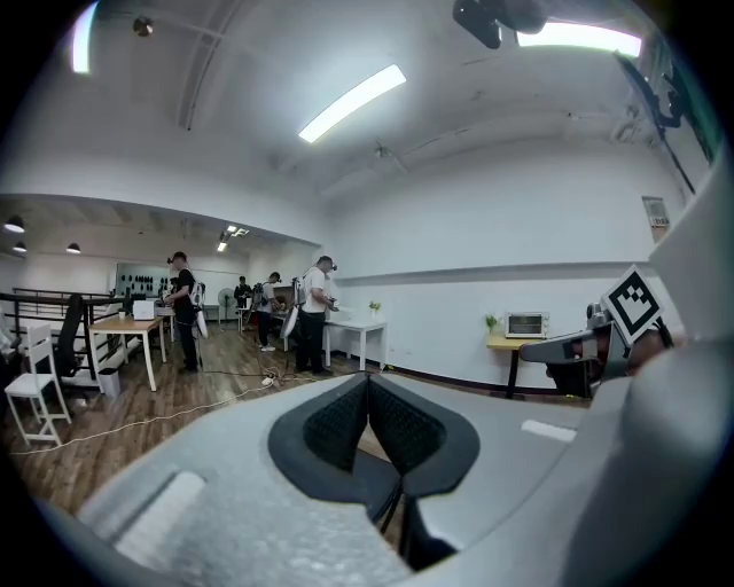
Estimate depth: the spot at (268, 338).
13.5 feet or so.
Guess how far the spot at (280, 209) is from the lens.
Depth: 8.4 feet.
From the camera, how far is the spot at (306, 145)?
Maybe 6.4 feet.
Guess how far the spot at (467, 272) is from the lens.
I'd estimate 6.5 feet.
